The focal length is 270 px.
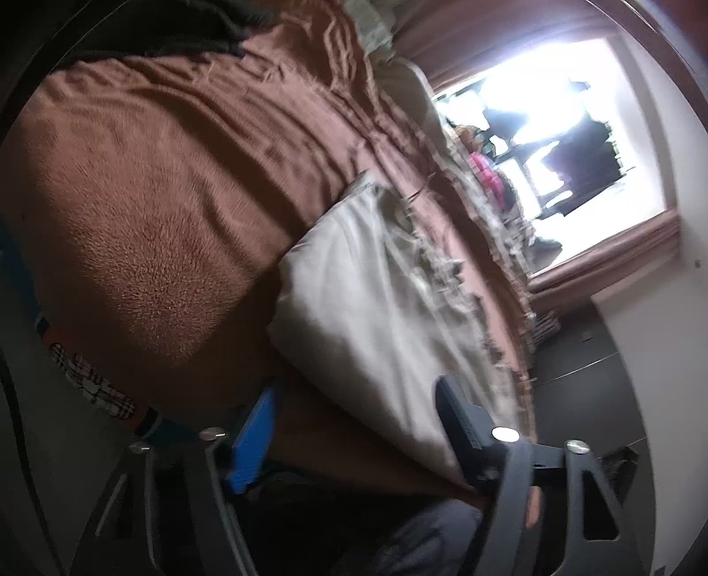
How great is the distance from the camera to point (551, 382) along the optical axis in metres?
1.61

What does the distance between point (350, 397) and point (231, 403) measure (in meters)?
0.06

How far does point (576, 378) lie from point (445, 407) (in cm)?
217.3

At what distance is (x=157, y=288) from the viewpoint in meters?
0.10

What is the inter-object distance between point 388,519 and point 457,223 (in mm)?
923

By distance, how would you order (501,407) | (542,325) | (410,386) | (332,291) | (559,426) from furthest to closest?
1. (542,325)
2. (559,426)
3. (501,407)
4. (410,386)
5. (332,291)

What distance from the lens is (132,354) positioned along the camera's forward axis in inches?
3.38

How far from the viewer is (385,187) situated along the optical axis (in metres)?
0.30

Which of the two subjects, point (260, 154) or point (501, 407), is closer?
point (260, 154)

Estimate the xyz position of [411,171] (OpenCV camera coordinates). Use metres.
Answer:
(0.174, -0.410, 0.741)

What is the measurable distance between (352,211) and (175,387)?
0.586 ft

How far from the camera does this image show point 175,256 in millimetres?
109

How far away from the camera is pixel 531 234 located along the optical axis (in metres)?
1.79

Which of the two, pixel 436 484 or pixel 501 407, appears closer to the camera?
pixel 436 484

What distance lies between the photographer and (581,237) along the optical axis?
5.564 ft

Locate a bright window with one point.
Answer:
(553, 124)

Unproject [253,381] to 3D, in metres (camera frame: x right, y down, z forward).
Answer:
(-0.049, 0.036, 0.123)

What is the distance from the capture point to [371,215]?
0.25 metres
